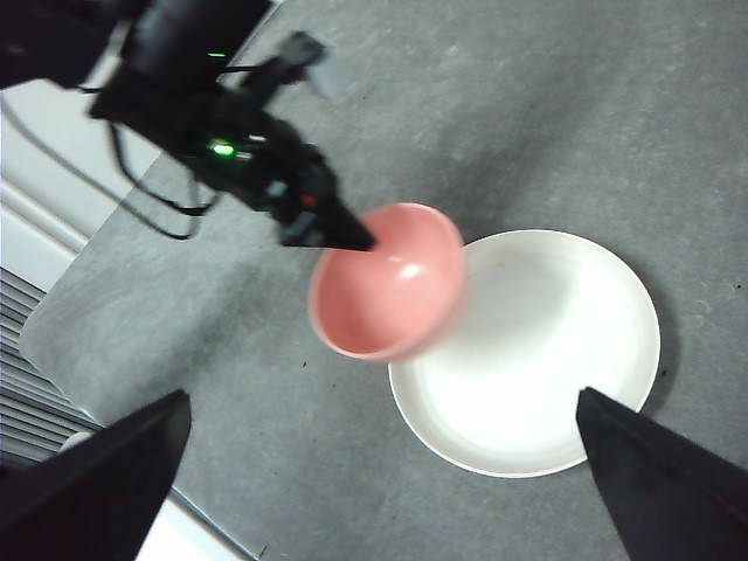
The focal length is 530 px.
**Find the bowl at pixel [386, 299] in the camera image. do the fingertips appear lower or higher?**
lower

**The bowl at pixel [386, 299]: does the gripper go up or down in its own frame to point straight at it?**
down

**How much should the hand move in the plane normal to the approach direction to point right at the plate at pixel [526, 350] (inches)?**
4.3 in to the right; 5.0 in down

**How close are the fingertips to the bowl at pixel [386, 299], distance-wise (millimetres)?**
approximately 311 mm

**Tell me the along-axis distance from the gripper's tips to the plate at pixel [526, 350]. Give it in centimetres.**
approximately 25.6 cm

